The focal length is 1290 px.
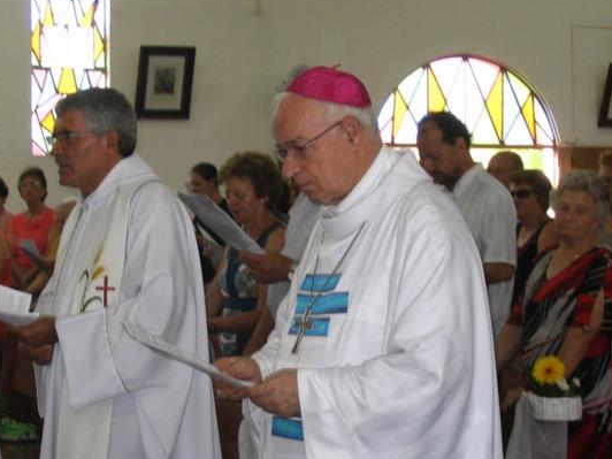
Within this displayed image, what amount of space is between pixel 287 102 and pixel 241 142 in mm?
9728

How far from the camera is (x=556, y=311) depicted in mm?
5126

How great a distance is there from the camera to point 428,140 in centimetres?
616

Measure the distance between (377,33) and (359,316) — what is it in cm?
1048

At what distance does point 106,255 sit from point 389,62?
936 centimetres

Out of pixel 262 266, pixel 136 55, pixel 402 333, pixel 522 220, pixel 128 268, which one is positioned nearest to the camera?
pixel 402 333

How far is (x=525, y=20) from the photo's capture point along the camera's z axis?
44.9 ft

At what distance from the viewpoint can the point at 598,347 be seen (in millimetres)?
5130

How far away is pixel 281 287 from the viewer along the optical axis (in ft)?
18.2

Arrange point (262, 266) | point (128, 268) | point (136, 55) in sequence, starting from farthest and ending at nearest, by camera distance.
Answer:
point (136, 55), point (262, 266), point (128, 268)

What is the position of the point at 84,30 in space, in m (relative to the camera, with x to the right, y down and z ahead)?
(-2.15, -1.93, 12.44)

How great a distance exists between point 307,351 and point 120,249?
1238 millimetres

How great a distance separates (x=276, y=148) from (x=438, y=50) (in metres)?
10.5

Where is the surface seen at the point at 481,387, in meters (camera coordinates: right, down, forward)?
(0.38, 0.34, 2.80)

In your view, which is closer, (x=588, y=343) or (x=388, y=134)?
(x=588, y=343)

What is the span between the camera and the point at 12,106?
473 inches

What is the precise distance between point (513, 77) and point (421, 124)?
25.4ft

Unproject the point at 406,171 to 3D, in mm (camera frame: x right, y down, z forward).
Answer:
(233, -133, 2998)

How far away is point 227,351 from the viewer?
6027 millimetres

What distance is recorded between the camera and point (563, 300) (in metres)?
5.10

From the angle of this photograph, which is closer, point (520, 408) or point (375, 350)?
point (375, 350)

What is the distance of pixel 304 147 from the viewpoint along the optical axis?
116 inches

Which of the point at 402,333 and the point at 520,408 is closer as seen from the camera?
the point at 402,333
